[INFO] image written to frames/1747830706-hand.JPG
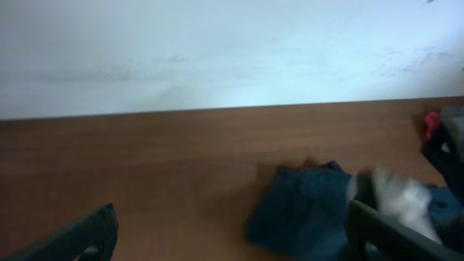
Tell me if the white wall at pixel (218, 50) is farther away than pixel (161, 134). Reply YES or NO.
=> NO
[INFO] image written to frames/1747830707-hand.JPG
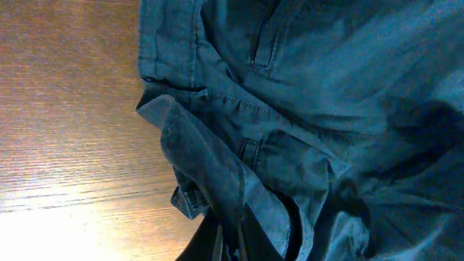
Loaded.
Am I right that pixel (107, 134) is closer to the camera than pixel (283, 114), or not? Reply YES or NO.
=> YES
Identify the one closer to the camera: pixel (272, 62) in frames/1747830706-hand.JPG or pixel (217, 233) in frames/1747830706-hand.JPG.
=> The closer one is pixel (217, 233) in frames/1747830706-hand.JPG.
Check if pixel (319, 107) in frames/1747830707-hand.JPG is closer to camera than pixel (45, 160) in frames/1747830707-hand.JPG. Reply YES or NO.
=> NO
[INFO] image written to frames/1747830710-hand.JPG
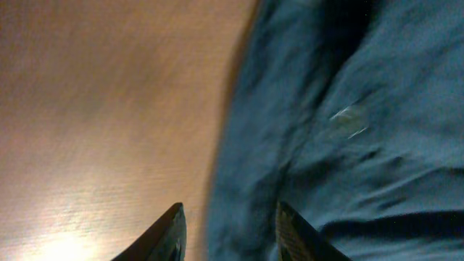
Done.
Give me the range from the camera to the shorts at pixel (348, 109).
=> About 0.144 m.
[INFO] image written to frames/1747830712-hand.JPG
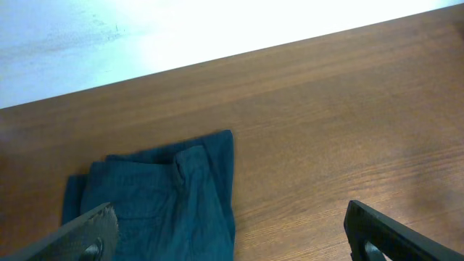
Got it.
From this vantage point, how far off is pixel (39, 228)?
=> Approximately 0.417 m.
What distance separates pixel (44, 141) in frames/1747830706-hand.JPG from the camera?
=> The camera is 0.534 m from pixel (44, 141) in frames/1747830706-hand.JPG.
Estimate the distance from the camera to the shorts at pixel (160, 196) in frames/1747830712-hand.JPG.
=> Approximately 0.392 m.
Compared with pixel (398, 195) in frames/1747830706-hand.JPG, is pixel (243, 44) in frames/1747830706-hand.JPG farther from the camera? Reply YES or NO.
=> YES
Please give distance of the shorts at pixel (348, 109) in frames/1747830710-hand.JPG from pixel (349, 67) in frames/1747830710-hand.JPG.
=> 0.026 m or so.
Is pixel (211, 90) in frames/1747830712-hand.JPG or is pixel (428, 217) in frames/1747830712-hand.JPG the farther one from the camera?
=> Pixel (211, 90) in frames/1747830712-hand.JPG is further.
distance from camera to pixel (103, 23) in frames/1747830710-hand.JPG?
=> Around 0.116 m.
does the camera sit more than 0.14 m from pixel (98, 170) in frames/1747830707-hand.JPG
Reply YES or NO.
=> YES
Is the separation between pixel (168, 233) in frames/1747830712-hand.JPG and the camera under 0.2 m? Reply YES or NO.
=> NO
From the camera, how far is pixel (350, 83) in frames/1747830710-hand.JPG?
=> Pixel (350, 83) in frames/1747830710-hand.JPG sits about 0.137 m away.
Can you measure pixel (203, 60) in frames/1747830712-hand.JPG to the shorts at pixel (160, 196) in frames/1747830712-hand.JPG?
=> Best guess: 0.372 m.
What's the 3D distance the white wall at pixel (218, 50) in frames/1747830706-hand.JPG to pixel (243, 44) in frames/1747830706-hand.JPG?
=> Estimated: 0.054 m.
